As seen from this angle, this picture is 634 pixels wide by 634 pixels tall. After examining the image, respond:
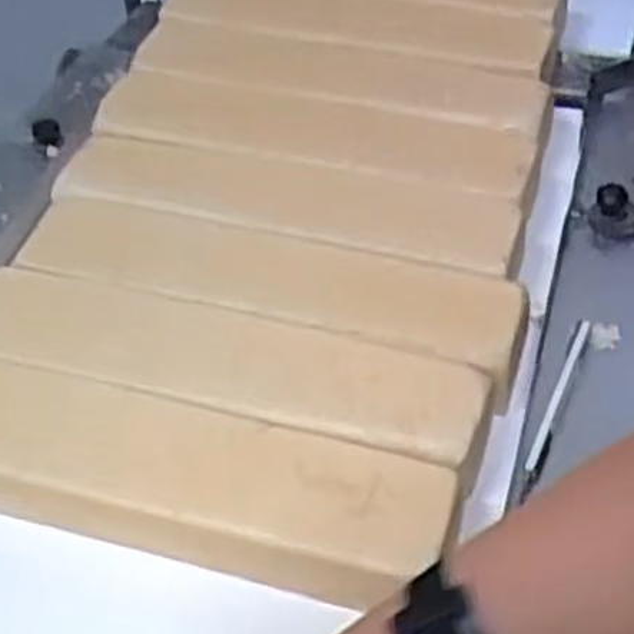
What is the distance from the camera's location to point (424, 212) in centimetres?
76.3

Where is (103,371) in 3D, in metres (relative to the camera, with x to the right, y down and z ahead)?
(-0.135, 0.034, 0.678)

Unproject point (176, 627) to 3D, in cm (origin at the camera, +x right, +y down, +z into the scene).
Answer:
(-8.2, 18.0, 63.0)

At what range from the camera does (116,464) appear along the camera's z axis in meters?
0.63

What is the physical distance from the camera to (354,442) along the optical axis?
0.64 metres

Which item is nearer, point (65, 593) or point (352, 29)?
point (65, 593)

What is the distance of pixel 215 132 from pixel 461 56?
0.721 feet

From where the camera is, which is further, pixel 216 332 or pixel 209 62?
pixel 209 62

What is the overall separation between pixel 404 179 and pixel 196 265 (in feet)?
0.56

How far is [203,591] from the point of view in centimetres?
64.0

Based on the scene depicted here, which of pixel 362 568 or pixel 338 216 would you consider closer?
pixel 362 568

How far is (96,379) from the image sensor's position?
67.4cm

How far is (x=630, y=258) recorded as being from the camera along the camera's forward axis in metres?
0.79

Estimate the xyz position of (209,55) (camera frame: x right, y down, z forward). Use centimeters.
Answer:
(-9.3, -22.7, 91.0)

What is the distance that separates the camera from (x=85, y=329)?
0.70m

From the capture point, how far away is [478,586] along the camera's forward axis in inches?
16.97

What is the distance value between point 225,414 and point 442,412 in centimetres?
13.2

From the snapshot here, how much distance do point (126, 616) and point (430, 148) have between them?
1.326ft

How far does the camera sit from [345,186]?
785 mm

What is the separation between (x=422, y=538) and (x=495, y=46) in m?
0.47

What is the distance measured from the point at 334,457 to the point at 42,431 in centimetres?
17.9

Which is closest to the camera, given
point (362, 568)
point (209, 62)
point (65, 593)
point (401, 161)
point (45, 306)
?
point (362, 568)

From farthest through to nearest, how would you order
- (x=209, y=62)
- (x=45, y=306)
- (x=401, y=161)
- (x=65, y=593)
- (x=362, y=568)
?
(x=209, y=62) > (x=401, y=161) > (x=45, y=306) > (x=65, y=593) > (x=362, y=568)
